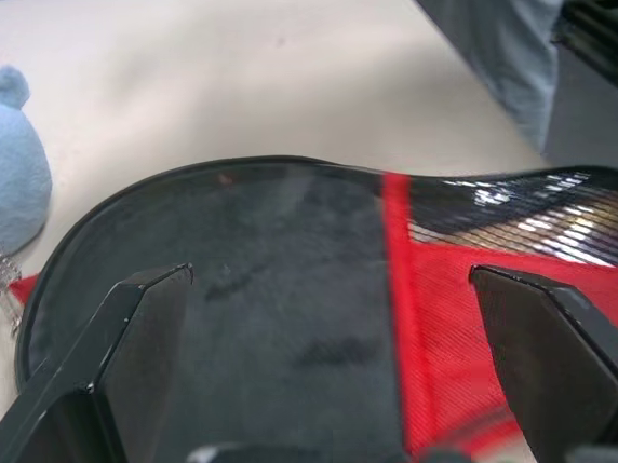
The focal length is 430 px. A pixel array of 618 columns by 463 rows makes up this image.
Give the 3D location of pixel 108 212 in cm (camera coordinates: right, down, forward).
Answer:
(-10.2, -1.0, 21.4)

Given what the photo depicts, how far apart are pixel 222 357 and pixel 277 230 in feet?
0.21

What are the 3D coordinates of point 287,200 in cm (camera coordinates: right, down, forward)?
(-1.1, -1.6, 21.2)

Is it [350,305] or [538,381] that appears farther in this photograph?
[350,305]

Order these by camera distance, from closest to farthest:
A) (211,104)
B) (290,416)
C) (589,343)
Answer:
1. (589,343)
2. (290,416)
3. (211,104)

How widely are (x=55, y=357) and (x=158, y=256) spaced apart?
0.14 metres

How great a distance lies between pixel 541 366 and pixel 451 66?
323 mm

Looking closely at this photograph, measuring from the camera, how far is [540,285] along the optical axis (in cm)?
8.1

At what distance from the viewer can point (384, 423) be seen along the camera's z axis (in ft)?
0.47

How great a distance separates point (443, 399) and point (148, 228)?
0.501 feet

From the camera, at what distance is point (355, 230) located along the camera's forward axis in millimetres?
198

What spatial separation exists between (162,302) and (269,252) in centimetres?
11.4

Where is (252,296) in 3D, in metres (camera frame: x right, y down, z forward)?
(-0.024, 0.028, 0.183)

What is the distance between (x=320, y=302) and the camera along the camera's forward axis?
0.18 metres

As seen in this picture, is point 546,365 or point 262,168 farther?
point 262,168

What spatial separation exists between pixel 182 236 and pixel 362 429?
119 mm

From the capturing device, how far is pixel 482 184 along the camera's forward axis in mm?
202

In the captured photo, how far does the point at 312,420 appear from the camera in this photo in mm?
147

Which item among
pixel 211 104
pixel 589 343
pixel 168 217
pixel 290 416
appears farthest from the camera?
pixel 211 104

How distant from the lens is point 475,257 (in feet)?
0.60

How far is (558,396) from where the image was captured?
0.07 m

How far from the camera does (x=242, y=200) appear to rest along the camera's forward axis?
21.4 cm
